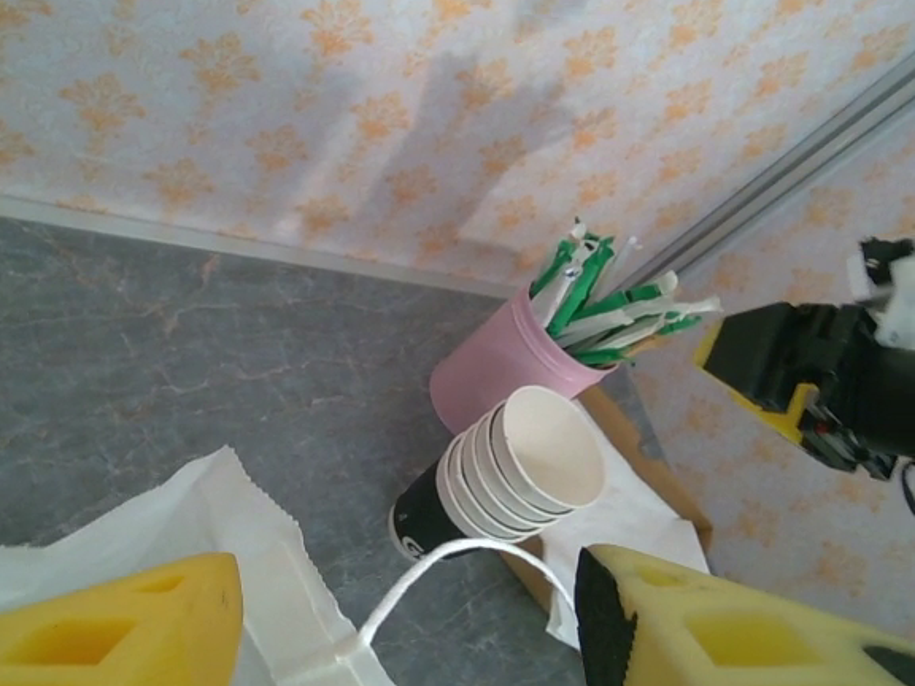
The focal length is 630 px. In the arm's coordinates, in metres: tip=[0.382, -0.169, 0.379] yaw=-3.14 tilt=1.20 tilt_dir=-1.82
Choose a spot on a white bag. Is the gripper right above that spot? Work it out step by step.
White bag: pixel (308, 672)
Where the gripper would land: below the image
Error right in the image ≈ 0.039 m
Error up in the image ≈ 0.012 m
Image right, in the arm's axes = (cos(yaw), sin(yaw)) = (cos(-3.14), sin(-3.14)) = (-1.000, -0.002)
Image up, in the arm's axes = (-sin(yaw), cos(yaw)) = (0.002, -1.000)
Move = error right · image right + error up · image up = 0.039 · (-1.000, -0.002) + 0.012 · (0.002, -1.000) = (-0.039, -0.012) m
Target = tip + move = (0.382, -0.169) + (-0.039, -0.012) = (0.343, -0.181) m
Distance to move = √((-0.039)² + (-0.012)²) = 0.041 m
Lined up (within 0.02 m)? 0.041 ≥ 0.02, so no
